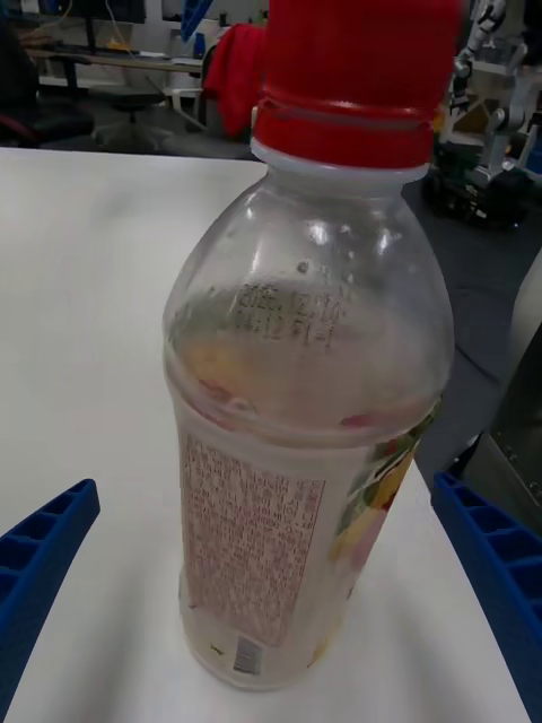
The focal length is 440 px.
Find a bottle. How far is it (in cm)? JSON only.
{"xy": [305, 453], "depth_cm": 8.6}
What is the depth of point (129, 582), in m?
0.20
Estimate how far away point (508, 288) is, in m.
2.23
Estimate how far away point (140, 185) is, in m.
0.61
